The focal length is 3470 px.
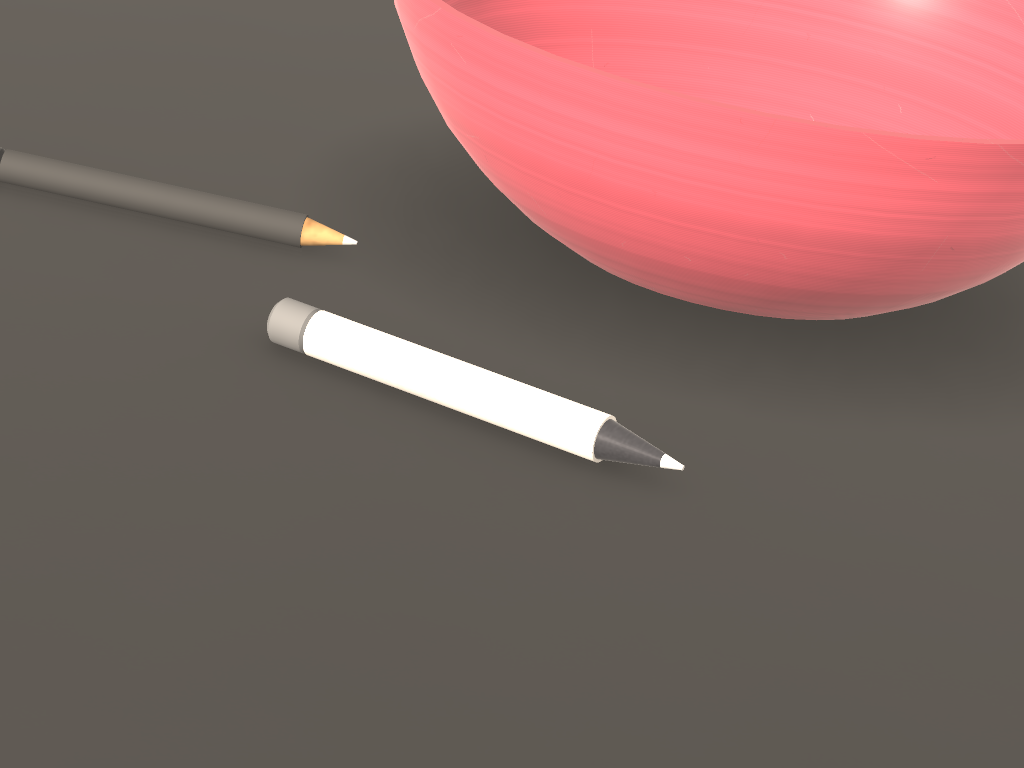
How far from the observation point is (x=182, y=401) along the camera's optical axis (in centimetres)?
66.3

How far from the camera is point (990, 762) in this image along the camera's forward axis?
575mm

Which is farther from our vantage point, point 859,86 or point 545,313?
point 859,86

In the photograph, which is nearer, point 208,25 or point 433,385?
point 433,385

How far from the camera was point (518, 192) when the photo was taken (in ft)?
2.483

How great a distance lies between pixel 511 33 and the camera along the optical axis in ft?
2.738

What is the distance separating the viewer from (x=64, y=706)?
53.8 centimetres

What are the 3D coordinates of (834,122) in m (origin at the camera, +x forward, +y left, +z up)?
(0.855, -0.080, 0.064)

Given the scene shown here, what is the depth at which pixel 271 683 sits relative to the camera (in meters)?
0.557

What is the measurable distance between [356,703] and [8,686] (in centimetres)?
5.6

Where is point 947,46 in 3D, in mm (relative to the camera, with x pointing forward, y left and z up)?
(853, -107, 83)

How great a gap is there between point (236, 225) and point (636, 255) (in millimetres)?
87

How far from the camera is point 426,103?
0.876 m

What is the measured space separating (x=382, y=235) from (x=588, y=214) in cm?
5.7

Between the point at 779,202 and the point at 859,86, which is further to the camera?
the point at 859,86

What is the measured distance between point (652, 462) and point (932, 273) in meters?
0.108

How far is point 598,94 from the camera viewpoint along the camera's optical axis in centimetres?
71.0
